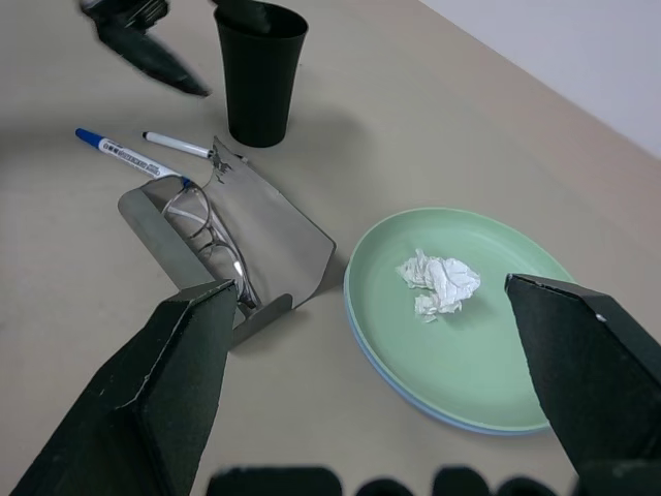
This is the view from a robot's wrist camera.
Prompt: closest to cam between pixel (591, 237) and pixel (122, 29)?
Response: pixel (122, 29)

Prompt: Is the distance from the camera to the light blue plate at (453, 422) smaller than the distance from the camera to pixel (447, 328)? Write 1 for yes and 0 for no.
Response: 1

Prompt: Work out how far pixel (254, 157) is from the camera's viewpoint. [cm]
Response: 40.8cm

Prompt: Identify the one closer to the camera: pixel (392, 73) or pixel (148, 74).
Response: pixel (148, 74)

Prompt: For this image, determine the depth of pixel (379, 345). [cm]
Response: 28.0cm

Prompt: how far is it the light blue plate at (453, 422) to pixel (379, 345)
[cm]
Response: 6.6cm

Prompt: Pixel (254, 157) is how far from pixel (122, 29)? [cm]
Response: 16.3cm

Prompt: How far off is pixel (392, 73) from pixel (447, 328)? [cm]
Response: 41.8cm

